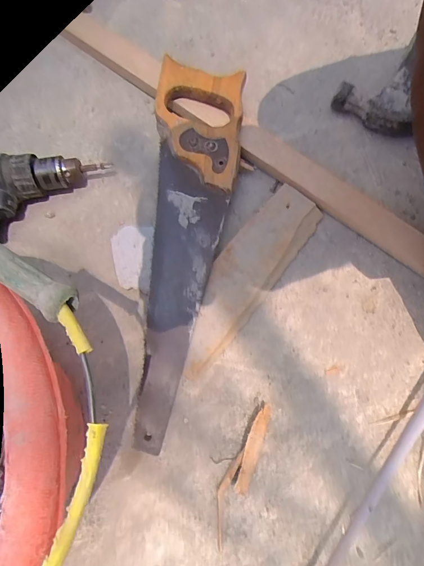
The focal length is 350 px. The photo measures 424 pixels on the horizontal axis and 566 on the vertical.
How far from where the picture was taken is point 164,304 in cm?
33.5

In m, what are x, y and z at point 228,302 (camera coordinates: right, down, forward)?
(0.016, 0.020, 0.341)

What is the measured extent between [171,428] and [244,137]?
0.310 metres

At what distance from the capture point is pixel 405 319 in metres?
0.348

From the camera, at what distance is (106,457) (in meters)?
0.320

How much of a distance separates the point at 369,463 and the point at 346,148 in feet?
1.096

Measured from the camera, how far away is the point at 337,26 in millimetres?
462

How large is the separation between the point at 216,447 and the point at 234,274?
0.535 ft

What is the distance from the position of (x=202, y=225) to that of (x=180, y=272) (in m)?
0.054

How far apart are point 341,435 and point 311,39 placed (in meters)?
0.479

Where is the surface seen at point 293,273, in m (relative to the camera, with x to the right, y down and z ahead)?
(0.086, -0.010, 0.362)

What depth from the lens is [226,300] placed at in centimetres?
34.2

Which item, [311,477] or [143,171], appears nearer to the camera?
[311,477]

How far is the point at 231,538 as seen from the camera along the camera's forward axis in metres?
0.296

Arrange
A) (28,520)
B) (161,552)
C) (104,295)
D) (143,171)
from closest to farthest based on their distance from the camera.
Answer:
(28,520)
(161,552)
(104,295)
(143,171)

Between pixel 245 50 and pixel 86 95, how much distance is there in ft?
0.697

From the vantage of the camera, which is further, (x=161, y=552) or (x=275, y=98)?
(x=275, y=98)

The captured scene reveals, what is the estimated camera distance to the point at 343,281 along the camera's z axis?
360 mm

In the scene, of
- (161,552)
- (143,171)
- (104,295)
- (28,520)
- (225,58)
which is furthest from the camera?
(225,58)

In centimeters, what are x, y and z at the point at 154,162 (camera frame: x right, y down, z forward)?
(-6.7, -14.0, 40.2)

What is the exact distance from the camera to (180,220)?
35.7 centimetres

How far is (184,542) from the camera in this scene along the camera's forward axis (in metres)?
0.296

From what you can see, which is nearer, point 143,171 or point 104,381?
point 104,381
